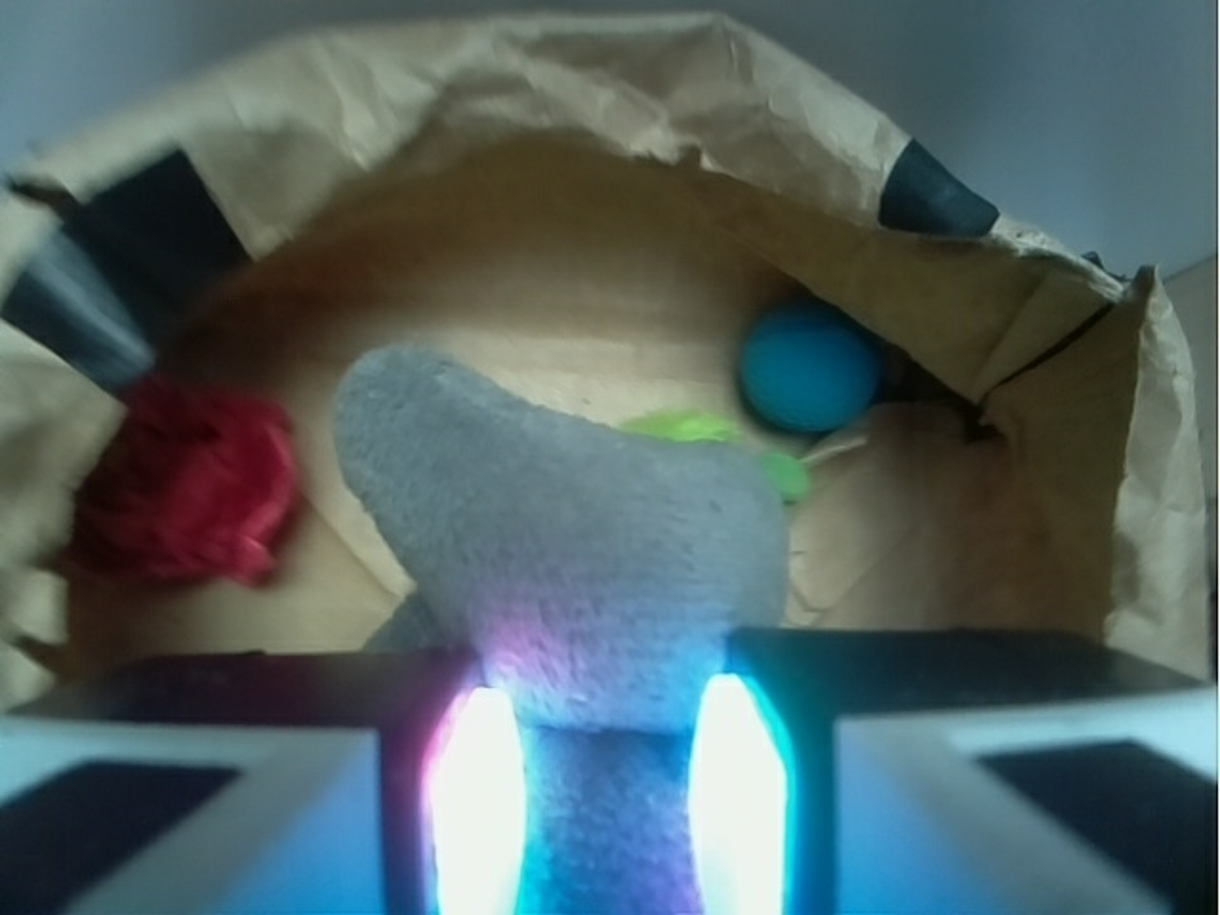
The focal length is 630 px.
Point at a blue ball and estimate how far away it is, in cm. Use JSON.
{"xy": [813, 368], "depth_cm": 18.0}
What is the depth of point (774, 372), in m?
0.185
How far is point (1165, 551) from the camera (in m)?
0.096
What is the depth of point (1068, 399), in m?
0.120
